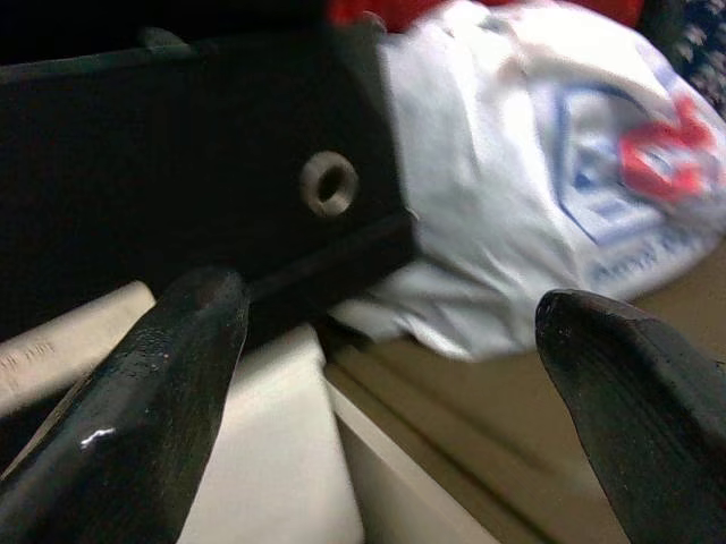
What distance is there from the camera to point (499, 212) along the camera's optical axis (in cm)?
24.8

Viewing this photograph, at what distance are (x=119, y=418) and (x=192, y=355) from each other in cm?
1.4

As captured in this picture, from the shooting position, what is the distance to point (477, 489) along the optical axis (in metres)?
0.194

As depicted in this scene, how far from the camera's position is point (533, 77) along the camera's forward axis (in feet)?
0.838

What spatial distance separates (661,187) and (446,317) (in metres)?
0.148

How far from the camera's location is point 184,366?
0.065 m

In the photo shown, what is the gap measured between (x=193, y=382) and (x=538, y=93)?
0.251 metres

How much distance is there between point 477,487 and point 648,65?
0.248 meters

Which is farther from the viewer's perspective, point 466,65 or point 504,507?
point 466,65

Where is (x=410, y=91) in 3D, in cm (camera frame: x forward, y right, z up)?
(27.3, 2.7, 10.9)

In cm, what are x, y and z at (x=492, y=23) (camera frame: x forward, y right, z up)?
(29.0, 8.1, 15.9)

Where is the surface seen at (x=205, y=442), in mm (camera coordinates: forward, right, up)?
(78, -27, -29)

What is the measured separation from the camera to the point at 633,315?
7.5 centimetres

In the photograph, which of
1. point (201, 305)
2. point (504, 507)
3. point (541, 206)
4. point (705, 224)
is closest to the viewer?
point (201, 305)

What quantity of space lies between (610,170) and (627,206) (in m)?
0.024

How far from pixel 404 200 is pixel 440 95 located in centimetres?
8.3

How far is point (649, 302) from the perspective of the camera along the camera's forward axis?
1.002 ft

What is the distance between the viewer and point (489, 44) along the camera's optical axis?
0.270 m

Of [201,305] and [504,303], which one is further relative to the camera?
[504,303]

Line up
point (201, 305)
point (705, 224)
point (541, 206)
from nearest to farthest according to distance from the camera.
1. point (201, 305)
2. point (541, 206)
3. point (705, 224)

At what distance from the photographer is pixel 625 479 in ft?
0.232

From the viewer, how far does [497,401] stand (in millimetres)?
247
